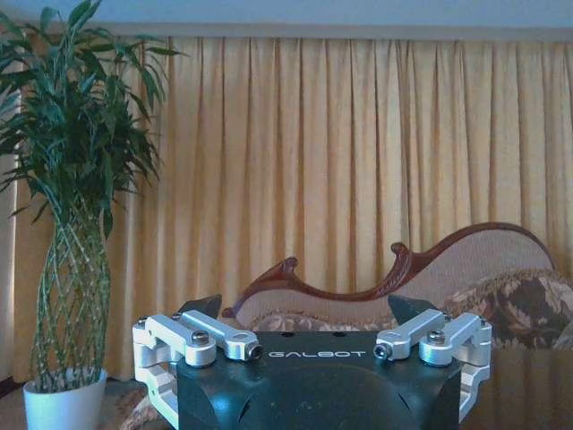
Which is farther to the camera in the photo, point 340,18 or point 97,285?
point 340,18

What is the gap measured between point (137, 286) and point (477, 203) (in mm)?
2324

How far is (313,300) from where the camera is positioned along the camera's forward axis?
174.4cm

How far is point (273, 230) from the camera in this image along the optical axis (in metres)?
2.321

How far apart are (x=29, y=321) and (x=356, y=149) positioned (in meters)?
2.399

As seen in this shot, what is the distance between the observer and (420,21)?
2.111 m

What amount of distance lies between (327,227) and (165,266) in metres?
1.089

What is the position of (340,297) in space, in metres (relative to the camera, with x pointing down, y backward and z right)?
(0.398, -1.778, 0.265)

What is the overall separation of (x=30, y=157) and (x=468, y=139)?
253.0 centimetres

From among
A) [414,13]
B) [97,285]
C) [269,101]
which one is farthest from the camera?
[269,101]

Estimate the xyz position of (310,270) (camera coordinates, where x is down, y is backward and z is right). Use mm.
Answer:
(341, -2320, 145)

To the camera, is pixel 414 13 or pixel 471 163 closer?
pixel 414 13

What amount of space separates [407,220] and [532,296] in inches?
36.80

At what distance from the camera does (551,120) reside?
94.83 inches

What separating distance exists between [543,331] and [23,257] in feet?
9.507

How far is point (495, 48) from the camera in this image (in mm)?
2433

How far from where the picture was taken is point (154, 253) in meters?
2.295

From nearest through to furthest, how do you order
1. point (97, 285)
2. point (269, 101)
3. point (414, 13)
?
point (97, 285)
point (414, 13)
point (269, 101)

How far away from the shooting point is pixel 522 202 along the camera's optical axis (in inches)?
93.37

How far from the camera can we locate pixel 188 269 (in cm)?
233.0

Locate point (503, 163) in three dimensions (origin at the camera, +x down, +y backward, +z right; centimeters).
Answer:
(-38.0, -238.9, 147.3)

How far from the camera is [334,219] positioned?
2336 mm

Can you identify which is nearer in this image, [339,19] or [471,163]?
[339,19]
